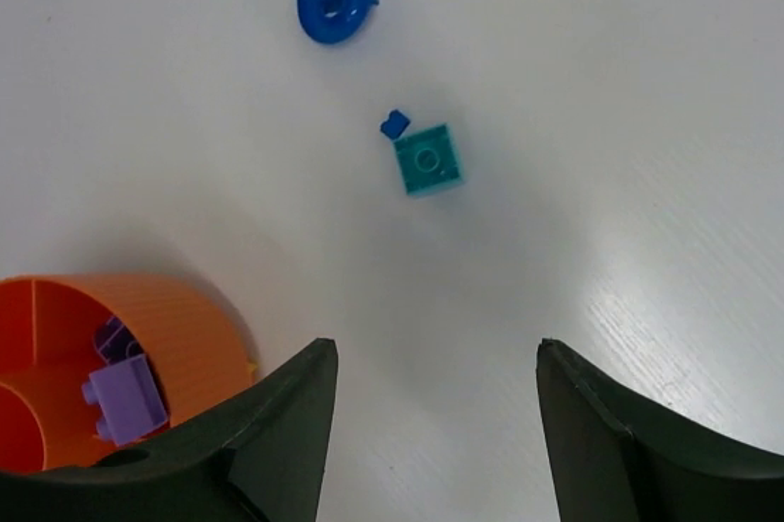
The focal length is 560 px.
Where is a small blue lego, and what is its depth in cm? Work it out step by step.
Pixel: (333, 9)
Endpoints: (297, 10), (378, 2)
Size in pixels = √((378 − 297)² + (10 − 2)²) = 81 px
True size ≈ 4.7 cm
Distance = focal length × true size ÷ size in pixels = 560 × 4.7 ÷ 81 = 32.5 cm
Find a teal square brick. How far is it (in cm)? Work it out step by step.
Pixel: (428, 160)
Endpoints: (418, 134), (437, 190)
Size in pixels = √((437 − 418)² + (190 − 134)²) = 59 px
True size ≈ 3.3 cm
Distance = focal length × true size ÷ size in pixels = 560 × 3.3 ÷ 59 = 31.3 cm
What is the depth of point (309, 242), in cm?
33.4
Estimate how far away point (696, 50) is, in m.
0.294
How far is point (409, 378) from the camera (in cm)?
32.6
